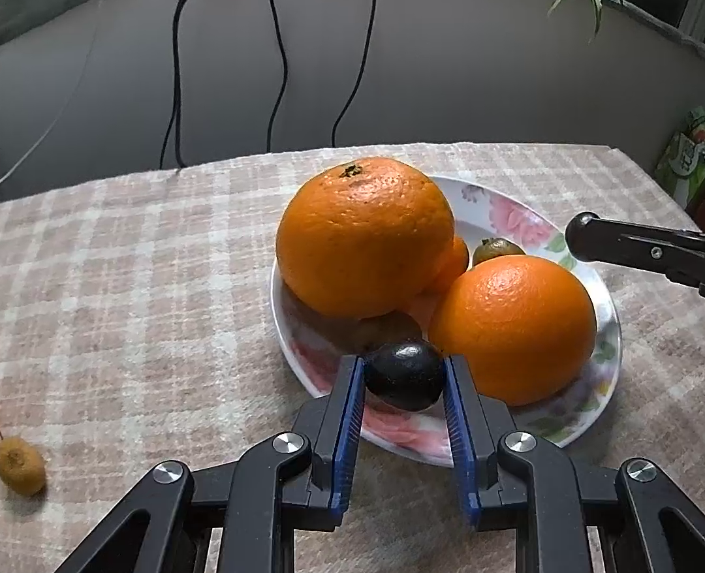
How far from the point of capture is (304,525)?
0.072 m

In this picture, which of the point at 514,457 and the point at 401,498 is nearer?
the point at 514,457

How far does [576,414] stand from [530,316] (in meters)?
0.055

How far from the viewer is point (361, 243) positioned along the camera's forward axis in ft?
0.462

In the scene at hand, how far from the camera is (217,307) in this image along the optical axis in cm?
20.8

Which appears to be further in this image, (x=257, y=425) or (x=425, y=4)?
(x=425, y=4)

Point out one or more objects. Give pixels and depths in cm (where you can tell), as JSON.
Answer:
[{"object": "dark fruit", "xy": [403, 375], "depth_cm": 11.3}, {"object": "floral plate", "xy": [598, 287], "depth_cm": 19.8}, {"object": "kiwi", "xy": [19, 463]}]

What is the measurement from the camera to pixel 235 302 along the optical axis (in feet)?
0.694

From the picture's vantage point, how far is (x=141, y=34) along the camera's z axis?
0.304 meters

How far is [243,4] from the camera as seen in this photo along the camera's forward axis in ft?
1.038

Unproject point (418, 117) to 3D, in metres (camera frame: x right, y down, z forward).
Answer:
(0.080, -0.212, 0.469)

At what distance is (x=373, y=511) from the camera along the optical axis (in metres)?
0.145

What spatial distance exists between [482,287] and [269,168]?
0.675ft

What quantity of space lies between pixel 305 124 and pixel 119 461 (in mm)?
400

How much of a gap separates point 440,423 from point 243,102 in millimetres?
387

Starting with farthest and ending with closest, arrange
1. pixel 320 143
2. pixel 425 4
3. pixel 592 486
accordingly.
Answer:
pixel 320 143
pixel 425 4
pixel 592 486

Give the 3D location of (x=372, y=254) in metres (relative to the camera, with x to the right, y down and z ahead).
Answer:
(0.007, -0.011, 0.142)

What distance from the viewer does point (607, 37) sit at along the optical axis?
413mm
